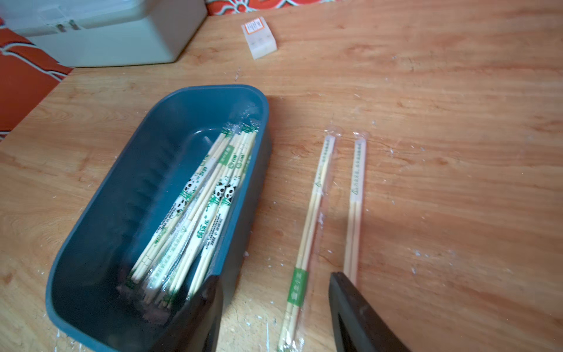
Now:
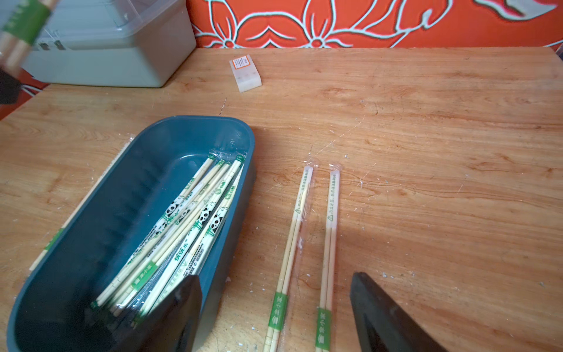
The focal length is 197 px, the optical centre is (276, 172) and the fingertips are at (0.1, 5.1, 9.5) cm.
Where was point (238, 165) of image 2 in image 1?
[252, 137]
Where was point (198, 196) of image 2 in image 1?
[213, 172]
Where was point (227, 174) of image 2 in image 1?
[240, 147]
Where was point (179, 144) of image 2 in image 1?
[192, 118]
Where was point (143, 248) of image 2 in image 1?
[166, 226]
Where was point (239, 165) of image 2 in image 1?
[253, 136]
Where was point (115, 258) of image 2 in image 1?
[139, 231]
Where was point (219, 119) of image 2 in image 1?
[230, 88]
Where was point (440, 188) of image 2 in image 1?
[492, 155]
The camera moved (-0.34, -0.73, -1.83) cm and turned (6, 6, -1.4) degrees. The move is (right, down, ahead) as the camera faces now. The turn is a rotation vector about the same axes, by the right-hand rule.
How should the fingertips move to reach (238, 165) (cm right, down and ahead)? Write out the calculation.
Match in image 1: (252, 137)
Lens distortion: small
Corrected for the turn = (252, 137) rotated by (-6, -6, 1.4) degrees = (232, 157)
Disparity in y = 157 - 165 = -8 px, too small to triangulate
Depth ~ 28.0 cm
Right of the camera ~ -5.4 cm
Down from the camera ~ -0.8 cm
From the fingertips = (right, down, depth) - fingertips = (-5.4, -0.8, 28.0) - (0.1, 5.1, 9.5) = (-5.5, -5.9, 18.5) cm
If I closed now, would that point be between the fingertips? no
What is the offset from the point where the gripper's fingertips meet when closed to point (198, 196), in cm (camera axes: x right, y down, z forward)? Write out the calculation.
Match in image 1: (213, 172)
Lens distortion: small
Corrected for the turn = (213, 172) rotated by (-6, -6, 1.4) degrees = (189, 191)
Disparity in x = 189 - 198 = -9 px, too small to triangulate
Depth ~ 26.4 cm
Right of the camera = (x - centre x) * depth / focal length = (198 - 276) * 26.4 / 197 = -10.5 cm
Down from the camera = (y - centre y) * depth / focal length = (196 - 172) * 26.4 / 197 = 3.2 cm
From the fingertips = (right, down, depth) - fingertips = (-10.5, 3.2, 26.4) - (0.1, 5.1, 9.5) = (-10.6, -1.9, 16.9) cm
If I closed now, would that point be between the fingertips? no
